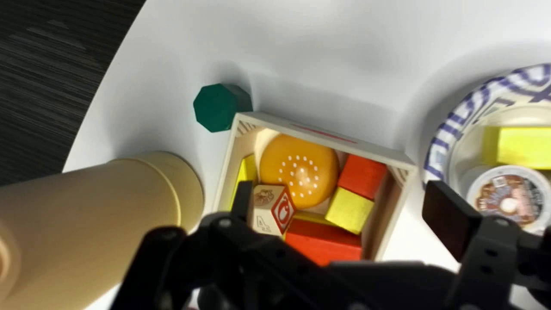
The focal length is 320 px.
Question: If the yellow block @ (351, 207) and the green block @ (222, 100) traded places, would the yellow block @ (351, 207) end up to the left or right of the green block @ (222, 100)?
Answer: left

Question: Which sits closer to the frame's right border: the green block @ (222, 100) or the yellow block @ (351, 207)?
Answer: the yellow block

